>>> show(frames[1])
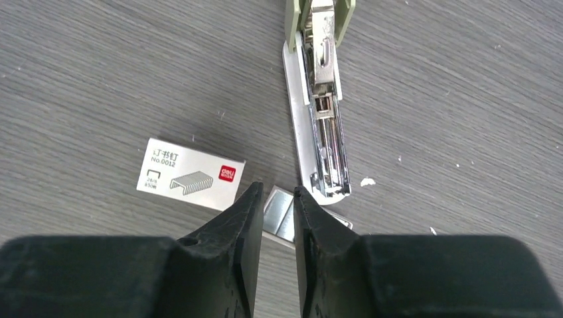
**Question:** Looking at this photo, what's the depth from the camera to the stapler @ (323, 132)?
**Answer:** 16.1 centimeters.

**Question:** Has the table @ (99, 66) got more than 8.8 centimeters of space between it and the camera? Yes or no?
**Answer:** Yes.

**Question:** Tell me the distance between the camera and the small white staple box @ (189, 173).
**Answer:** 16.2 centimeters.

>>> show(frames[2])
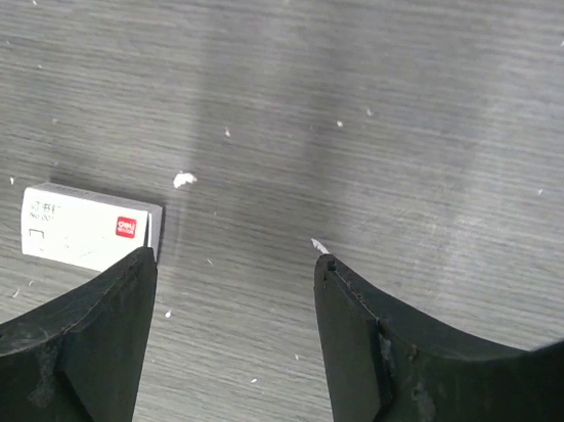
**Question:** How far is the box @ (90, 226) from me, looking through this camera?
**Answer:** 17.6 centimeters.

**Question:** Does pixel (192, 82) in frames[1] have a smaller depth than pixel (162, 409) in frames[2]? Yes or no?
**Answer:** Yes.

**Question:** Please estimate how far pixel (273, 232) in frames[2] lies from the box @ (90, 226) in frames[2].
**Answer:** 7.6 centimeters.

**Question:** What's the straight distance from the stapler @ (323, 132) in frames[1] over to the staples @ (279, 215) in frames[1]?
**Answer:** 6.0 centimeters.

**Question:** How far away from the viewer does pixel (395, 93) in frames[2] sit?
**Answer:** 17.2 centimeters.

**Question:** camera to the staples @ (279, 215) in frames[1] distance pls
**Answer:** 18.1 centimeters.

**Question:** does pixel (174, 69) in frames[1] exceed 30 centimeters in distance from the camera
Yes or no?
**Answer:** No.

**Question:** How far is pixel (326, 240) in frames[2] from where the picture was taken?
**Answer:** 18.5 centimeters.

